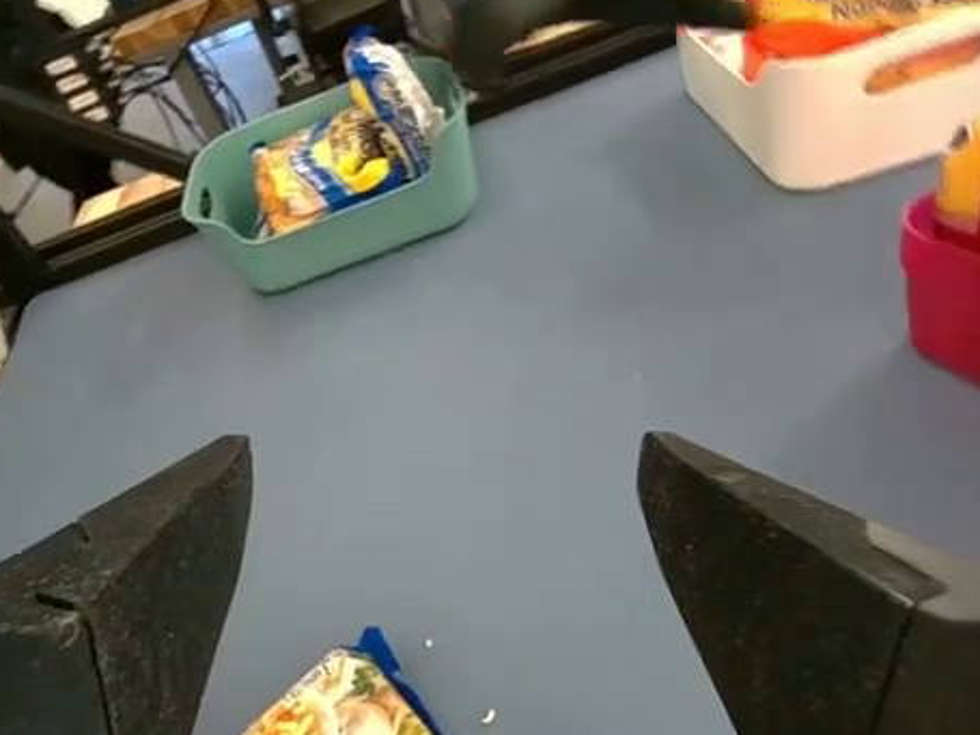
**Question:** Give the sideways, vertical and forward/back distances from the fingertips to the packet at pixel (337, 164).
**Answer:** 4.9 centimetres left, 0.7 centimetres up and 39.2 centimetres forward.

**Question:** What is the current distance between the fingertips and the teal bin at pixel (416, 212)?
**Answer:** 38.4 centimetres.

